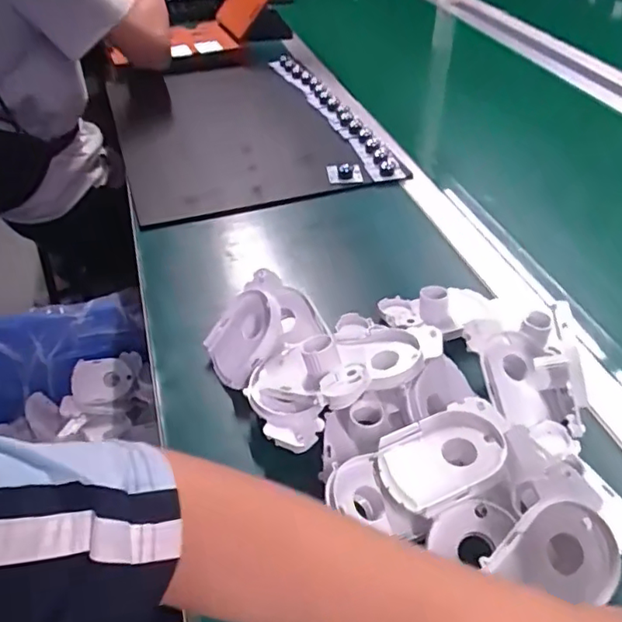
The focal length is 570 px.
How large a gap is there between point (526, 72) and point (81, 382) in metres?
1.303

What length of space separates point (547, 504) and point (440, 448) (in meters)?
0.080

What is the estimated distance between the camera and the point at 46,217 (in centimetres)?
103.9

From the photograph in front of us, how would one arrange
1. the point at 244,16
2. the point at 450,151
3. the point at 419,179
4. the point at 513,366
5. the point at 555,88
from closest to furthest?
1. the point at 513,366
2. the point at 419,179
3. the point at 244,16
4. the point at 555,88
5. the point at 450,151

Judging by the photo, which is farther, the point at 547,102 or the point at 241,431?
the point at 547,102

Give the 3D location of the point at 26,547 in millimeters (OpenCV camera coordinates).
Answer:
(-115, 95, 232)

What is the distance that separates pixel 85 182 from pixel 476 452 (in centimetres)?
85.5

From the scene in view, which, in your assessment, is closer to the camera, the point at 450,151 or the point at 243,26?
the point at 243,26

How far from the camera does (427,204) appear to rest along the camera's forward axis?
749 millimetres

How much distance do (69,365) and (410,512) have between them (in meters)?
0.619

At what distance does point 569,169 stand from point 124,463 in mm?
1545

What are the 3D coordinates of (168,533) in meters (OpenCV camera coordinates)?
(-0.067, 0.105, 0.270)

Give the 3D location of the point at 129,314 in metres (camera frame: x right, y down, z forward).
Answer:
(-0.248, 0.004, 0.782)

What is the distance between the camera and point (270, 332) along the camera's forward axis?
18.74 inches

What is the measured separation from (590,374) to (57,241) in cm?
99.6

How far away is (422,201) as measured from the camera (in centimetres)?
74.8

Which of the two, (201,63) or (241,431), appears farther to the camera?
(201,63)

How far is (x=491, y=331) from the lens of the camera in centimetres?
48.7

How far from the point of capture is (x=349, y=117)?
2.758 feet

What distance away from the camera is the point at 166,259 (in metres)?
0.659

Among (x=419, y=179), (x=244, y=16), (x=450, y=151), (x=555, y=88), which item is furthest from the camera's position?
(x=450, y=151)

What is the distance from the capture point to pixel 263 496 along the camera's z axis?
0.296 meters

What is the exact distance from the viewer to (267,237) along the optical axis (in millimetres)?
661
